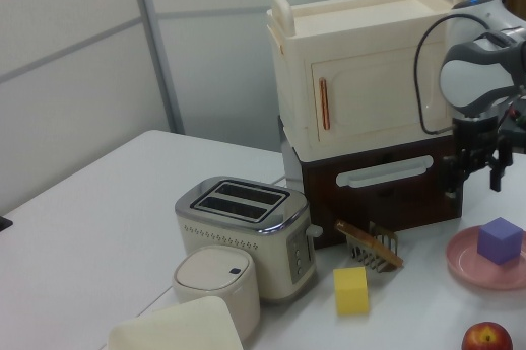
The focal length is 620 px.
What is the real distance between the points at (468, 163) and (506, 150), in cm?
8.4
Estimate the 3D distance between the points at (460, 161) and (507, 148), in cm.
10.2
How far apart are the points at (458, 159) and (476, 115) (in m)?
0.090
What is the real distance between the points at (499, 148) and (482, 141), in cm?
8.7
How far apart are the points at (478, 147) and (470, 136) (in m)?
0.024
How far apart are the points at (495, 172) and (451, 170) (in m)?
0.117
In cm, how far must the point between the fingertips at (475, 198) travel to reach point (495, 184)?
4.6
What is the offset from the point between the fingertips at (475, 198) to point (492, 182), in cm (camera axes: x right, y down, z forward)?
3.4, -3.0, 1.1
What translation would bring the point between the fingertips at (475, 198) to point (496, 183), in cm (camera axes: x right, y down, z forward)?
3.8, -2.8, 0.4
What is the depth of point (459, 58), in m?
0.841
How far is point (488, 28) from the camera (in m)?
0.913
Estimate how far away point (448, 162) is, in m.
1.029
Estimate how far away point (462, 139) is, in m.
1.026
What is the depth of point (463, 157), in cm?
104.2
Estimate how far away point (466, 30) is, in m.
0.926
